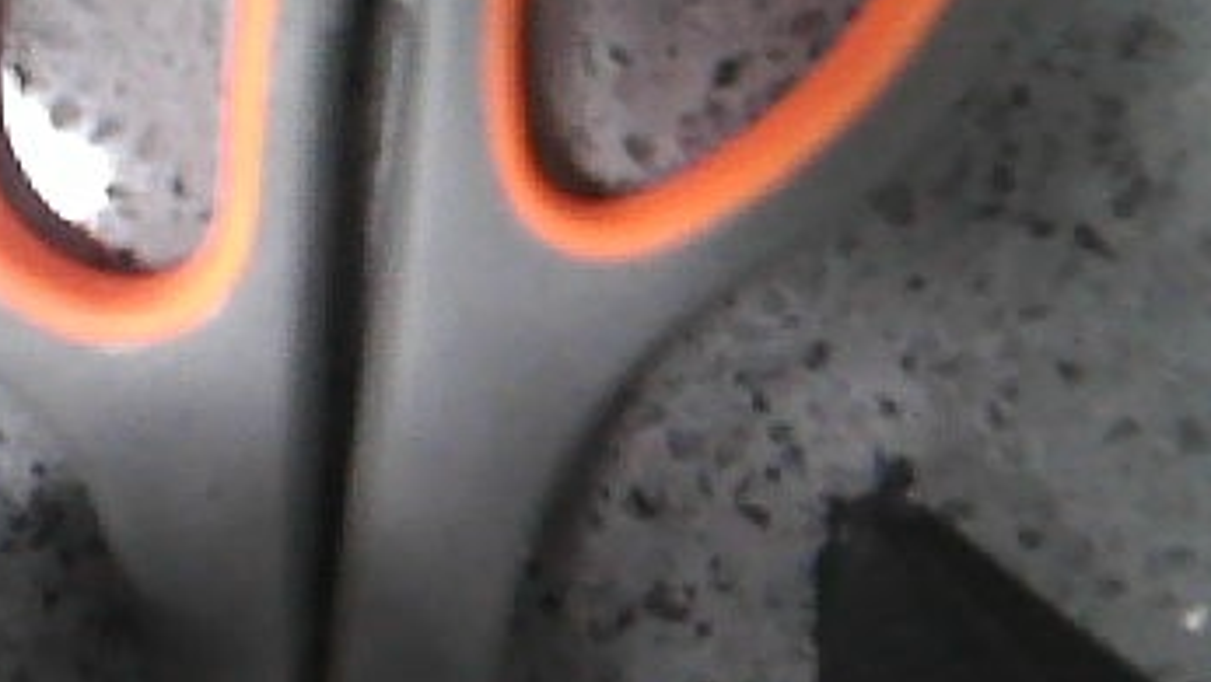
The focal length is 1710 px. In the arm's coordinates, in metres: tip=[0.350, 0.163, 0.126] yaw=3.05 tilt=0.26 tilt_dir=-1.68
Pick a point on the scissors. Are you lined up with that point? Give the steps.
Scissors: at (327, 417)
Going straight down, the gripper lands at: (424, 618)
Error right in the image ~ -0.006 m
Error up in the image ~ 0.014 m
Image right, in the arm's axes = (cos(yaw), sin(yaw)) = (cos(3.05), sin(3.05)) = (-0.996, 0.091)
Image up, in the arm's axes = (-sin(yaw), cos(yaw)) = (-0.091, -0.996)
Move = error right * image right + error up * image up = -0.006 * (-0.996, 0.091) + 0.014 * (-0.091, -0.996) = (0.005, -0.014) m
New position = tip + move = (0.350, 0.163) + (0.005, -0.014) = (0.355, 0.149) m
Length of the move = sqrt(0.005**2 + (-0.014)**2) = 0.015 m
Lined up (within 0.02 m)? 0.015 < 0.02, so yes
